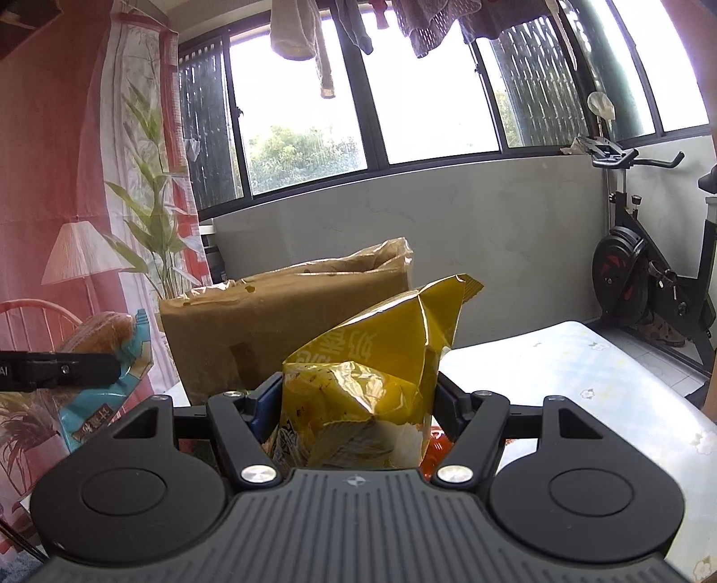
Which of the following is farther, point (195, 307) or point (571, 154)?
point (571, 154)

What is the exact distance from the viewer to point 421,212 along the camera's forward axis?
1.59 meters

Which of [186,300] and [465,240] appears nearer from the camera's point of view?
[186,300]

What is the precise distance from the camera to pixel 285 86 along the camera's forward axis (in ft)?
5.20

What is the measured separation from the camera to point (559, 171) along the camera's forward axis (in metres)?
1.50

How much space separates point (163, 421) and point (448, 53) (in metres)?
2.13

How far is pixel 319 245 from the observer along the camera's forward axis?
1.64 meters

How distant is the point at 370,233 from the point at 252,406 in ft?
5.15

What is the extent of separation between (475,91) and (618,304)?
4.568 feet

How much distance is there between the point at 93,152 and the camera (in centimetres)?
54.2

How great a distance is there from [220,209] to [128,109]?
1.07 metres

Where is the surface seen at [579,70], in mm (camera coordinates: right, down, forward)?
(1445, -1475, 1427)

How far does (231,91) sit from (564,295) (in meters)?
2.25

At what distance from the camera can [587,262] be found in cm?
158.7

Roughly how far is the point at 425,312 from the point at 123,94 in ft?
3.28

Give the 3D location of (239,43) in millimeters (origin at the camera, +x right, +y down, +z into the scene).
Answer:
(-721, -1560, 1522)

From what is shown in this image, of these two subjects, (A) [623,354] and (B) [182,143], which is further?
(B) [182,143]

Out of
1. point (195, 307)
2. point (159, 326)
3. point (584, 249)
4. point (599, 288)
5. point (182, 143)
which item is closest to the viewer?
point (195, 307)

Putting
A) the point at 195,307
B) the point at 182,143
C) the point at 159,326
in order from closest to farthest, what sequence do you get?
the point at 195,307 < the point at 159,326 < the point at 182,143

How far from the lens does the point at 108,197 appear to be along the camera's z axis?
0.60m

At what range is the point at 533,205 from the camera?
1557 millimetres

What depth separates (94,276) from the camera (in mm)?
552

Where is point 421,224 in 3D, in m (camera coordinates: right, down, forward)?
(0.318, -0.359, 1.604)
